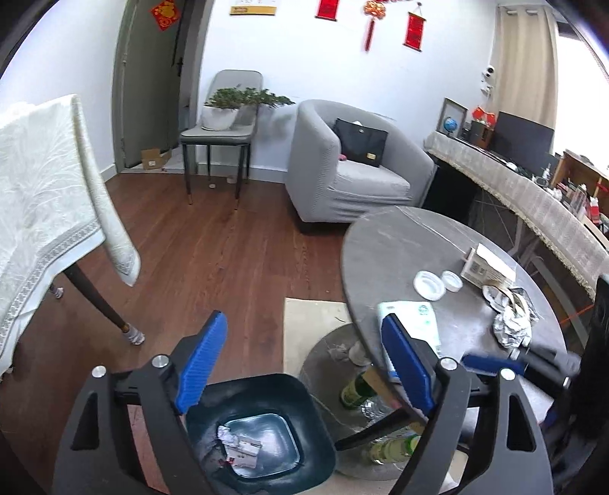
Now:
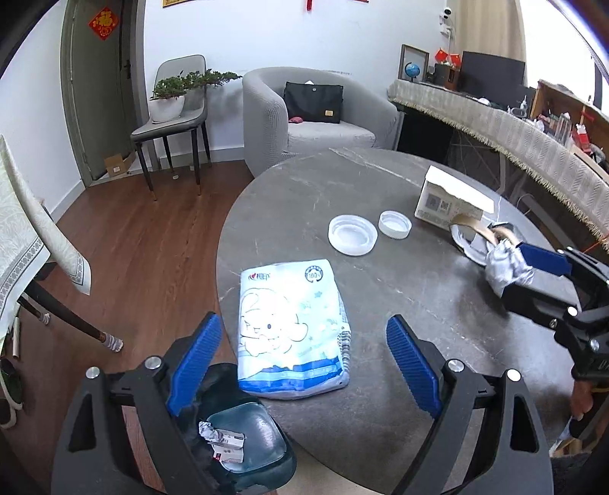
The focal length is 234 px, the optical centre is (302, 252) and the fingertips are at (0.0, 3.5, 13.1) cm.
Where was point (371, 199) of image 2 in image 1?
[433, 258]
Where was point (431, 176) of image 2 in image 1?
[480, 253]
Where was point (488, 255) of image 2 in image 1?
[504, 307]
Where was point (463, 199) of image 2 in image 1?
[496, 271]
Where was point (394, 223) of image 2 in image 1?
[451, 280]
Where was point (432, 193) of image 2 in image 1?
[476, 261]
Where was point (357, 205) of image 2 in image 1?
[425, 262]
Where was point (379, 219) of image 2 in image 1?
[442, 275]
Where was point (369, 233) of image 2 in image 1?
[439, 286]
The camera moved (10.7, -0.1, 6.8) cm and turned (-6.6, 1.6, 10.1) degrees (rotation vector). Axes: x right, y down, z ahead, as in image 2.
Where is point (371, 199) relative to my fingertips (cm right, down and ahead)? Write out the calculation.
In image 1: (433, 258)
Lens distortion: too large to triangulate
Depth by eye ≈ 24.6 cm
Right of the camera ≈ 7.6 cm
Down from the camera ≈ -5.8 cm
From the fingertips = (right, down, depth) - fingertips = (7.6, -5.8, 24.6) - (0.0, 3.5, 13.1) = (7.6, -9.3, 11.5) cm
Between the fingers? no
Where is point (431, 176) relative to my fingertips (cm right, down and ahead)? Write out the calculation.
In image 1: (480, 253)
Lens distortion: too large to triangulate
Depth by eye ≈ 17.9 cm
Right of the camera ≈ 11.6 cm
Down from the camera ≈ -6.8 cm
From the fingertips = (right, down, depth) - fingertips = (11.6, -6.8, 17.9) - (0.0, 3.5, 13.1) = (11.6, -10.3, 4.8) cm
Between the fingers? no
